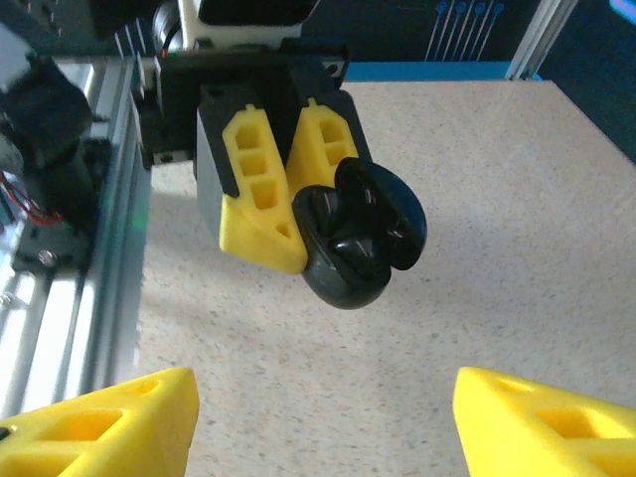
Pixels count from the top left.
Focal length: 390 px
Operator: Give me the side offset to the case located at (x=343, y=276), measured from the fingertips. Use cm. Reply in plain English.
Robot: Taken left-right from the claw, the case located at (x=343, y=276) is located 0.7 centimeters right.
